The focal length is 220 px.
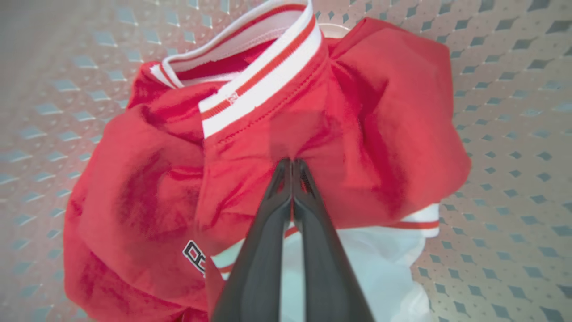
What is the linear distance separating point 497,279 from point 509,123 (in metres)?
0.091

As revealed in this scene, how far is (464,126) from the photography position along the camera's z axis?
6.09 inches

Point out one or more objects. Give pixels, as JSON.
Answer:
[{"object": "clothing", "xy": [371, 111]}]

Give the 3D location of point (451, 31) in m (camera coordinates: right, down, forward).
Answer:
(0.092, -0.068, 0.118)

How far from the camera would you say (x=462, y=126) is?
0.511 feet

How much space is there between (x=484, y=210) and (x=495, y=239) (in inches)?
0.86

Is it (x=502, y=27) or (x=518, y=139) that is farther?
(x=518, y=139)

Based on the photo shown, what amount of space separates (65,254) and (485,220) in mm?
258

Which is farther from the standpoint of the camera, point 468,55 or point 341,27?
point 341,27

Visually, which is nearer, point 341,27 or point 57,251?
point 57,251

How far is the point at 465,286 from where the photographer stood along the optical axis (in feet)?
0.417

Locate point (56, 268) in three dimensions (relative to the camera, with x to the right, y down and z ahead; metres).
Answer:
(-0.128, 0.064, 0.113)

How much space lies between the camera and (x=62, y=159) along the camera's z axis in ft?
0.327

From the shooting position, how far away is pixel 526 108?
113mm

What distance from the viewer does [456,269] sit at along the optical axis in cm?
13.9

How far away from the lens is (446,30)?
120 millimetres

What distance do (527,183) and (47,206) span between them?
26.6 cm

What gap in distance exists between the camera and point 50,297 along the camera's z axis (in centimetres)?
10.6
